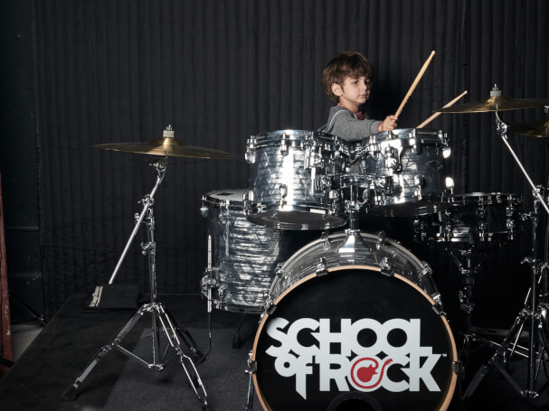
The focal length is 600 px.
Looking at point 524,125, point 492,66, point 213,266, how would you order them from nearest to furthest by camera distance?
point 524,125 < point 213,266 < point 492,66

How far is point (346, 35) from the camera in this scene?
3.91 meters

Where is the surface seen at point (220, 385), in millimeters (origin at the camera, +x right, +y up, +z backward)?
(-253, -843, -2812)

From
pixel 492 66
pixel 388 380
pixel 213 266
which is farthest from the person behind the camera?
pixel 492 66

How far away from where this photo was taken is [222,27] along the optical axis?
3950 mm

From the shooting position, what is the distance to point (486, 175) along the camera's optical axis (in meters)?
3.99

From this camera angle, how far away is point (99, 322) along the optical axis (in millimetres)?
3736

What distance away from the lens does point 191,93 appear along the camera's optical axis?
13.2 ft

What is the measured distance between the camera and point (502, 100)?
258 centimetres

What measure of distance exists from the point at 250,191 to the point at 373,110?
5.75ft

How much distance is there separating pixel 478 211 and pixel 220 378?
4.82 ft

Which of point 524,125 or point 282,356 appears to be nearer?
point 282,356

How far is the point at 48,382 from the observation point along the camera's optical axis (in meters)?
2.92

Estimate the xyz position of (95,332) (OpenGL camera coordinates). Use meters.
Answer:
(-1.05, -0.75, -3.56)

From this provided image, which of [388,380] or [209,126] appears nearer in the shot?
[388,380]

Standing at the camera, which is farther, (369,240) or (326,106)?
(326,106)

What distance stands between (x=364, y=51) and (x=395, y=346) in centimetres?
230

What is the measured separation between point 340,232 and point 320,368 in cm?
63

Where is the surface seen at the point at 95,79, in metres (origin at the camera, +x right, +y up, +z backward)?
(-1.18, 0.83, -4.02)

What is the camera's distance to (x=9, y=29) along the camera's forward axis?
394 centimetres

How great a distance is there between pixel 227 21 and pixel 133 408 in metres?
2.50

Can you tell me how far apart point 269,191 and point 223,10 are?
1.99 m

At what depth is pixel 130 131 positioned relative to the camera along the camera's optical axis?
4.05 m
